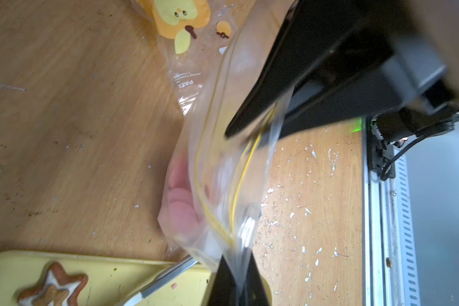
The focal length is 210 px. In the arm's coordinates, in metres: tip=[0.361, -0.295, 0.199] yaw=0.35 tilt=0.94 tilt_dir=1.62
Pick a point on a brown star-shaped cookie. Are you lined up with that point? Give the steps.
Brown star-shaped cookie: at (51, 300)
Going straight down, the gripper lands at: (178, 246)
Offset right in the image ~ -0.112 m
Offset up in the image ~ -0.040 m
Image right, in the arm's axes = (cos(yaw), sin(yaw)) = (cos(0.35), sin(0.35)) = (0.939, 0.343)
Image up, in the arm's axes = (-sin(yaw), cos(yaw)) = (-0.343, 0.939)
Move = offset right * image right + offset up * image up = -0.112 * (0.939, 0.343) + (-0.040) * (-0.343, 0.939) = (-0.091, -0.076) m
Target = tip + move = (0.361, -0.295) + (-0.091, -0.076) = (0.270, -0.371) m
Length of the move = sqrt((-0.091)**2 + (-0.076)**2) = 0.119 m
Lined up (within 0.02 m)? 0.119 >= 0.02, so no
